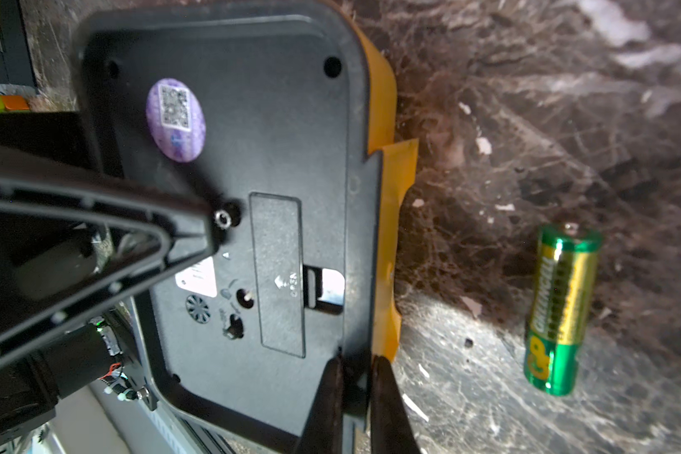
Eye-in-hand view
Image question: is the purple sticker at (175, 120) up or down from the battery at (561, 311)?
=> up
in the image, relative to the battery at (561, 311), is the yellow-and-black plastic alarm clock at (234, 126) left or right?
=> left
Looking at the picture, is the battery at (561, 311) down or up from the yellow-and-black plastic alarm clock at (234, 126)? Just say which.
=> down
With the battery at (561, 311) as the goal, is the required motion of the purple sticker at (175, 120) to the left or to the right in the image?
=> right
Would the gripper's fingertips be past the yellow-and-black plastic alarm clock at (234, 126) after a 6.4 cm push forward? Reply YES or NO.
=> YES
